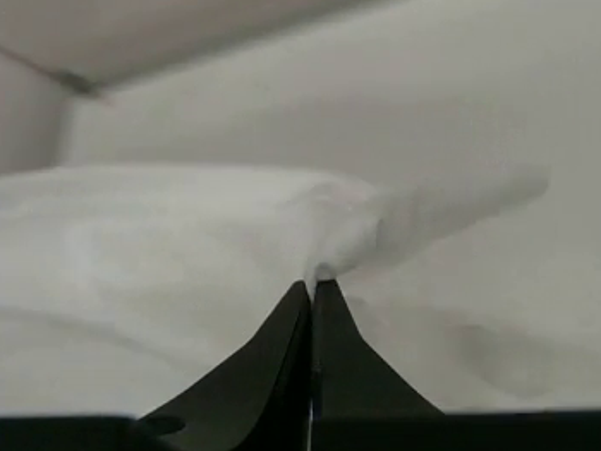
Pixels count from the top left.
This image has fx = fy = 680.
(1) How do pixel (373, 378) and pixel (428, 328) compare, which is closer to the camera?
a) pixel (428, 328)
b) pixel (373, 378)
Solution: b
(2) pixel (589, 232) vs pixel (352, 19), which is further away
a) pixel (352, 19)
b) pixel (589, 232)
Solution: a
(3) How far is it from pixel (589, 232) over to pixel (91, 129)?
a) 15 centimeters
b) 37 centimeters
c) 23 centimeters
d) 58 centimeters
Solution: d
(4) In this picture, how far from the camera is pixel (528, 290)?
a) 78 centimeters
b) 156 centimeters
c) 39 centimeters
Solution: c
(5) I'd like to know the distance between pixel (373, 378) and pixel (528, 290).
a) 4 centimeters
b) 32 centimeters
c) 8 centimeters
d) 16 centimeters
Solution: b
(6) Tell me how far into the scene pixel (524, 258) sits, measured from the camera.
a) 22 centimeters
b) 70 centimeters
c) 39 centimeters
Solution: c
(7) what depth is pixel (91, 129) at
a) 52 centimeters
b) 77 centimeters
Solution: b
